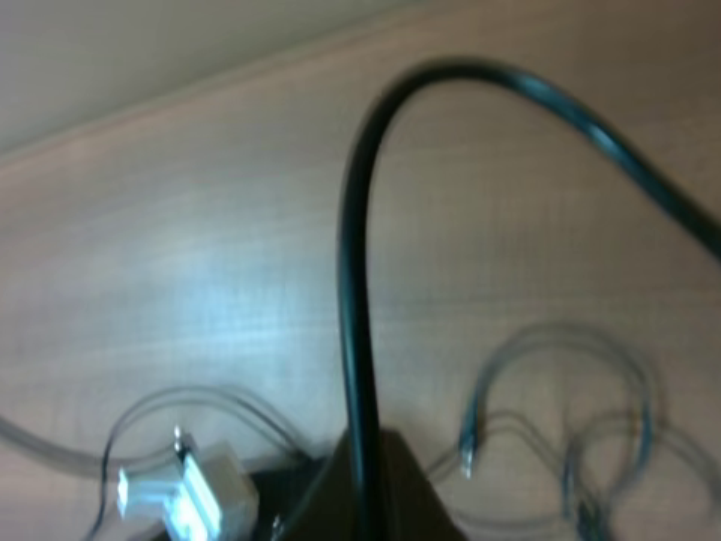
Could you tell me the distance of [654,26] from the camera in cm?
30.7

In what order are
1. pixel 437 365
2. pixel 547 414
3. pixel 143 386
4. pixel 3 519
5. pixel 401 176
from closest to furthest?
pixel 547 414, pixel 437 365, pixel 401 176, pixel 143 386, pixel 3 519

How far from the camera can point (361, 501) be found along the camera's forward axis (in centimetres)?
6.5

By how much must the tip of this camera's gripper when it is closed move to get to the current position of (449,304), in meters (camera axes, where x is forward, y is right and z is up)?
(0.248, 0.060, 0.011)

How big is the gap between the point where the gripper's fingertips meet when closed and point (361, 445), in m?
0.015

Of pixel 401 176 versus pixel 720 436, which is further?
pixel 401 176

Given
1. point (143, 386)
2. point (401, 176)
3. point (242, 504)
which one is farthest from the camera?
point (143, 386)

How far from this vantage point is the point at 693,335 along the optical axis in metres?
0.279

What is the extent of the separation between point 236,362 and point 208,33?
0.924 feet

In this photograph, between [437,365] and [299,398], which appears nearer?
[437,365]

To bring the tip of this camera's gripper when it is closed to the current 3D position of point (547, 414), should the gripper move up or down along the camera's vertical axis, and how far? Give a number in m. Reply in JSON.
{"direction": "down", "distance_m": 0.057}

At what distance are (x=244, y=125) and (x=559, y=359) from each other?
32.6 cm

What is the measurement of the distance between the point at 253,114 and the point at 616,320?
33.7 centimetres

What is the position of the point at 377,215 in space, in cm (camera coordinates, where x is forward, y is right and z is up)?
(37.4, 1.4, 4.2)

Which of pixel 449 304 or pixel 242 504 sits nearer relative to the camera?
pixel 242 504

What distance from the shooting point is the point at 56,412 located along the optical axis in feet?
1.628

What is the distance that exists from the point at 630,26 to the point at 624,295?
0.179 m

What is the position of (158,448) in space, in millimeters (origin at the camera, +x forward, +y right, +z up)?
(436, -179, -158)

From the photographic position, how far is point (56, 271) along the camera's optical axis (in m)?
0.523

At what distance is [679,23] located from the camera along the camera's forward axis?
30.1 cm

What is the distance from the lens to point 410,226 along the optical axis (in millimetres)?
362

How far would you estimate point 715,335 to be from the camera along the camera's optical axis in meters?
0.274

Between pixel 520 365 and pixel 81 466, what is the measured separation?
42.1 cm

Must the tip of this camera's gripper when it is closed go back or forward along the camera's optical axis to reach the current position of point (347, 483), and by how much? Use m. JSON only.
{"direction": "back", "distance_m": 0.026}

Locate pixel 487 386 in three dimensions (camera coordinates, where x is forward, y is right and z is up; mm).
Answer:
(325, 86, -78)

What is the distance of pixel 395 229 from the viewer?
366mm

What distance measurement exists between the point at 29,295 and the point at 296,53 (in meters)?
0.389
